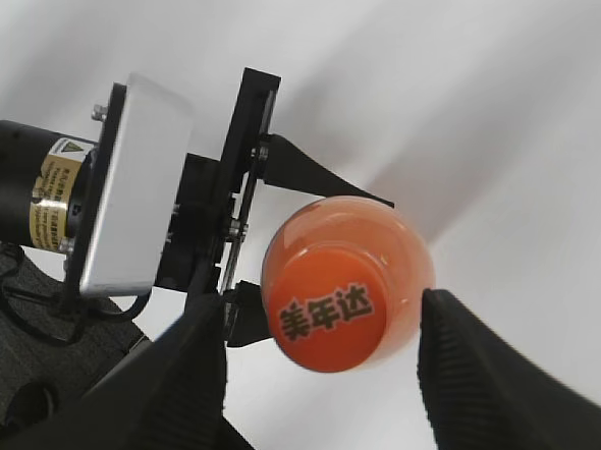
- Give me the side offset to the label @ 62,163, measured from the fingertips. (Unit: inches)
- 4.5 inches to the left
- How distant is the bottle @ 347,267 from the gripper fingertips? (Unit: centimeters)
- 1.7 centimeters
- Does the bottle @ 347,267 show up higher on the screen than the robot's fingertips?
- yes
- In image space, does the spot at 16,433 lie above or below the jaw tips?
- below
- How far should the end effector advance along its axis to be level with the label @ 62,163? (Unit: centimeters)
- 12.0 centimeters
